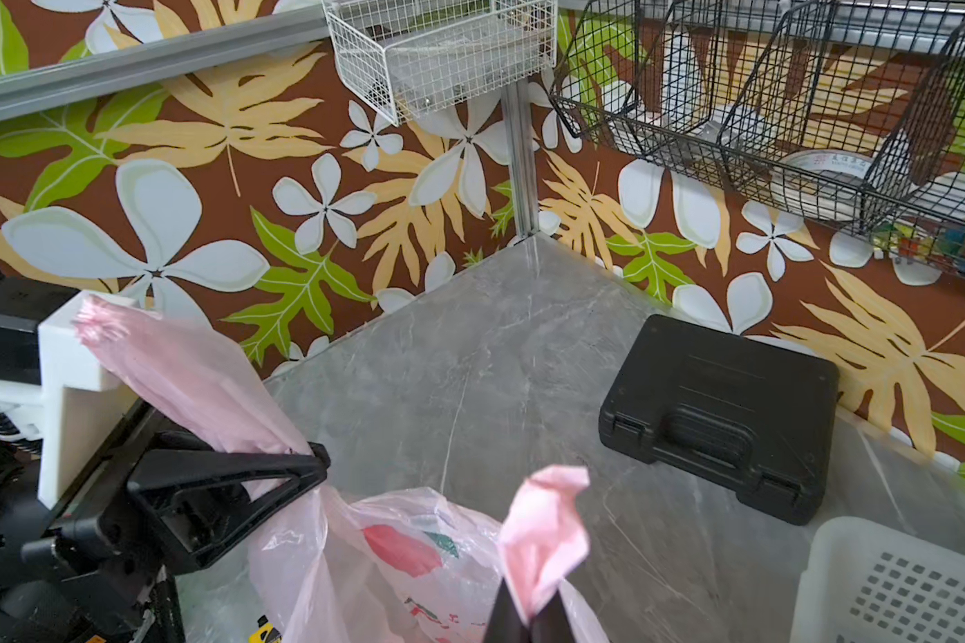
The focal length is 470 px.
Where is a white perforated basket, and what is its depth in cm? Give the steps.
Position in the image: (413, 25)
Opposite edges: (336, 66), (556, 21)
Size in the image = sqrt((556 - 336)^2 + (66 - 21)^2) = 225 px
Real size: about 29.9 cm
Distance from the camera = focal length * real size / size in the image = 470 * 29.9 / 225 = 62.5 cm
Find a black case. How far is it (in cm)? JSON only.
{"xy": [717, 402], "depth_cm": 52.4}
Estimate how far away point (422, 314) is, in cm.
80.2
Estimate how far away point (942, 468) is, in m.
0.522
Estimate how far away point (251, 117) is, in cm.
60.0
